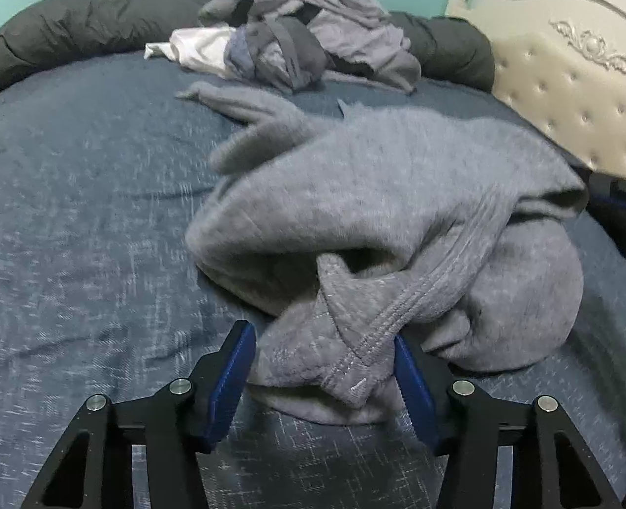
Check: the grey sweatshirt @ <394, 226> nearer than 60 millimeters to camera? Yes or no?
No.
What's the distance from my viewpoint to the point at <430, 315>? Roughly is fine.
Roughly 122 millimeters.
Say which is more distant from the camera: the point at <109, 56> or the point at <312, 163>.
The point at <109, 56>.
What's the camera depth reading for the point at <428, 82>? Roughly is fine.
Roughly 810 millimeters.
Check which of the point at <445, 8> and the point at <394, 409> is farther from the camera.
The point at <445, 8>.
